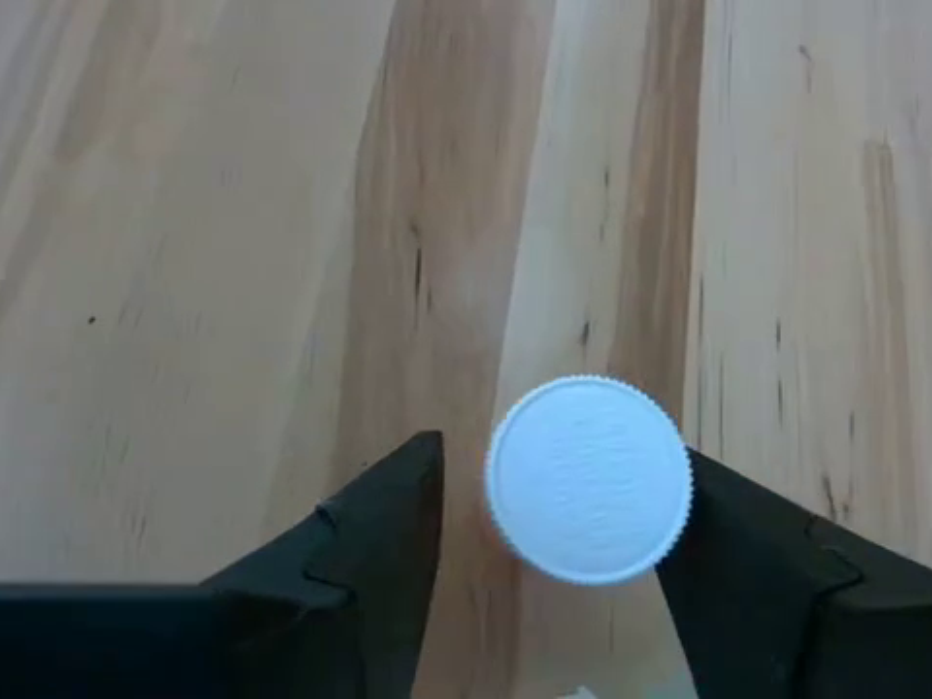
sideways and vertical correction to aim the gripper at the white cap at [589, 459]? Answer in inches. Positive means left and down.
[-0.1, -0.7]
